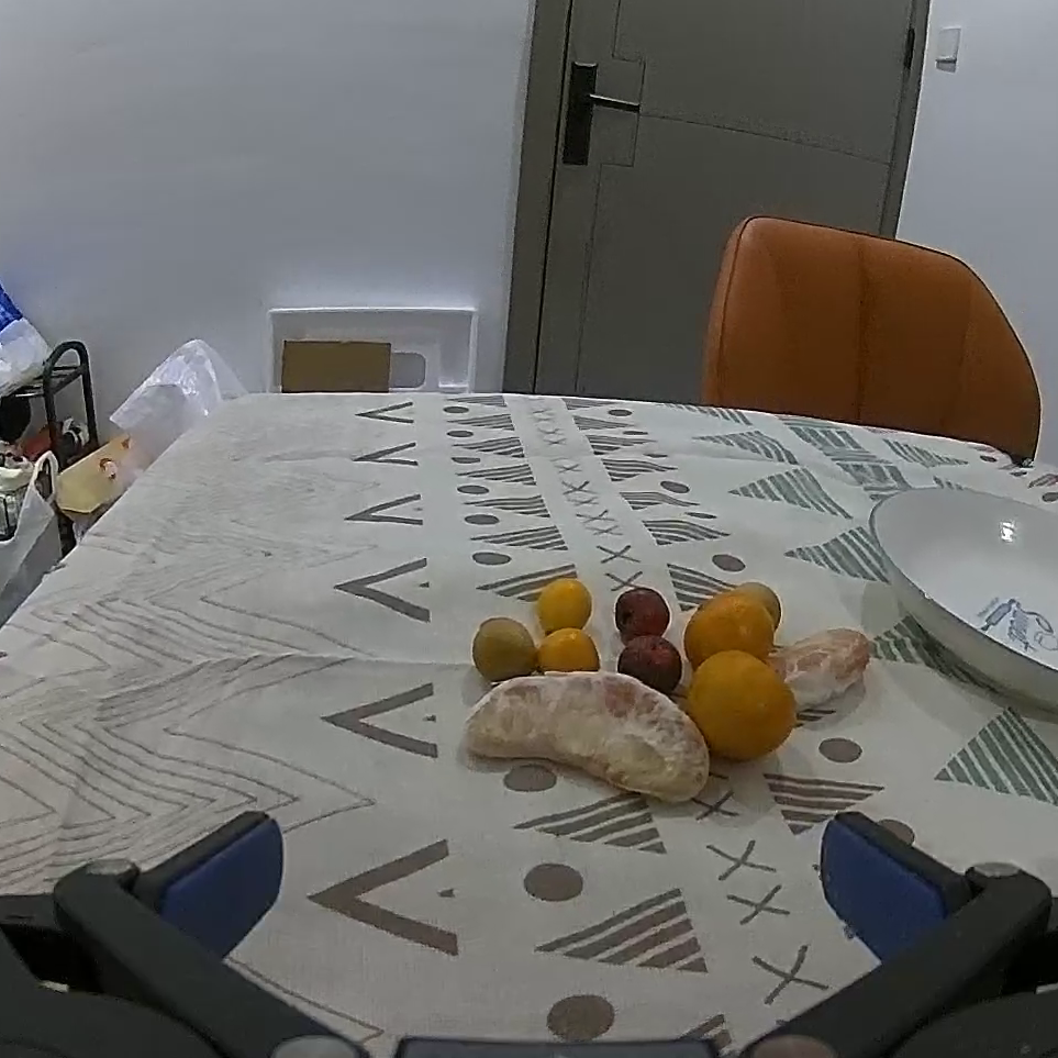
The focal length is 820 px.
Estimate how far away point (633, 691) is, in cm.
30.0
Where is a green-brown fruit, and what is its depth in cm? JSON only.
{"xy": [504, 648], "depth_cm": 32.0}
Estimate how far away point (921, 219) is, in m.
1.561
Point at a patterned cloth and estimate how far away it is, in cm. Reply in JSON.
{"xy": [235, 596], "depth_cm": 35.4}
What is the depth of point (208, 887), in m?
0.104
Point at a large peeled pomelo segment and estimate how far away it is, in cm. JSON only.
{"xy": [592, 733], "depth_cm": 28.9}
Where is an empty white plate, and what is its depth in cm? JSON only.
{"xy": [1043, 601], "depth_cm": 42.3}
